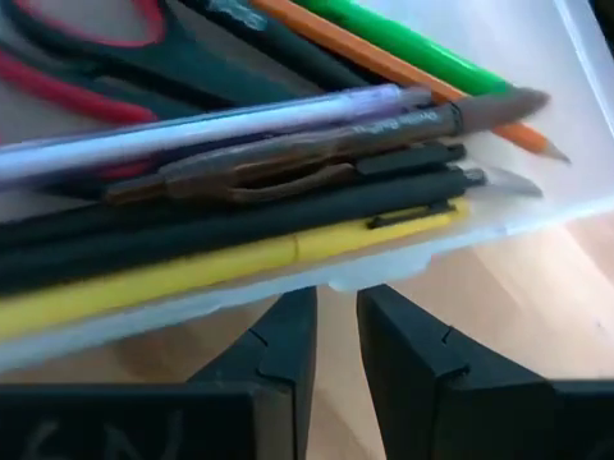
1. To get my fingers lined up with the yellow pencil seen at 206,276, which way and how far do I move sideways? Answer in a sentence.
Lining my fingers up with the yellow pencil seen at 206,276 takes a sideways move of 34 millimeters to the left.
2. How far should the hand move laterally to line up with the dark pens seen at 219,219? Answer in a sentence.
Measured left/right from the fingertips, the dark pens seen at 219,219 sit 31 millimeters to the left.
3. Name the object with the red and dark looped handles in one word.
Scissors
4. The gripper must shift which way to line up with the green marker seen at 424,46, left or right? Answer in a sentence.
Compared with the jaws, the green marker seen at 424,46 is off to the right.
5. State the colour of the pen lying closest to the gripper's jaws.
Yellow
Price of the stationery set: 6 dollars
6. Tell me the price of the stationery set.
The stationery set costs 6 dollars.
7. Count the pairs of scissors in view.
One pair
